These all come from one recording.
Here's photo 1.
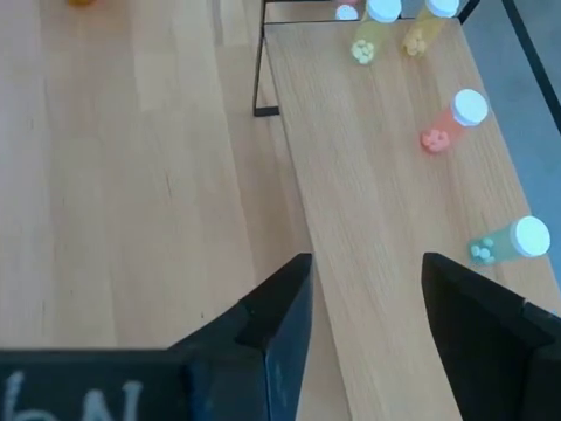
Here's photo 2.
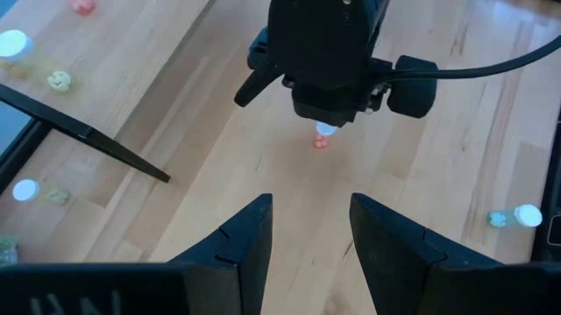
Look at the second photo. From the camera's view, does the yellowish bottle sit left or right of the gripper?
left
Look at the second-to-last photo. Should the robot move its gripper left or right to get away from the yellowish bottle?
left
